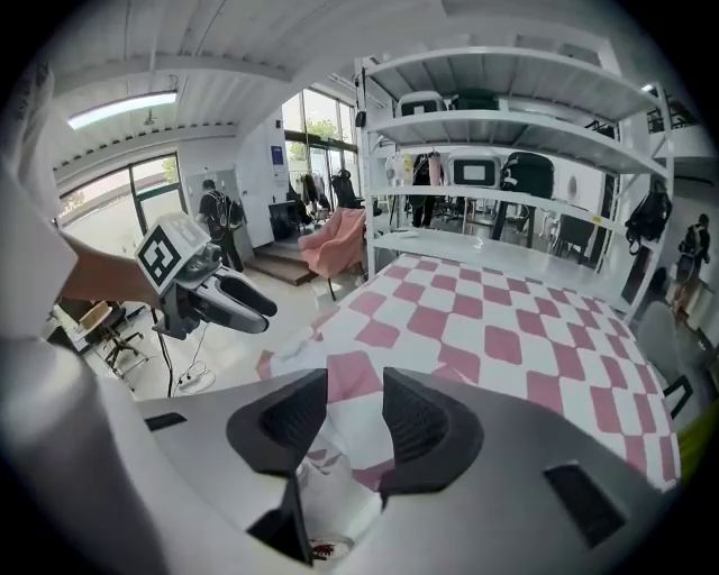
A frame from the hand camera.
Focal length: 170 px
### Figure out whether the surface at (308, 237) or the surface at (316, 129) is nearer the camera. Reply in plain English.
Out of the surface at (316, 129) and the surface at (308, 237), closest to the camera is the surface at (308, 237).

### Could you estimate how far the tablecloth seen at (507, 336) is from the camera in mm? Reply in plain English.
Along the camera's viewing axis, the tablecloth seen at (507, 336) is 245 mm out.

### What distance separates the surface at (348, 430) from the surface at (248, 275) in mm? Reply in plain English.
A straight line from the surface at (348, 430) to the surface at (248, 275) would be 3078 mm long.

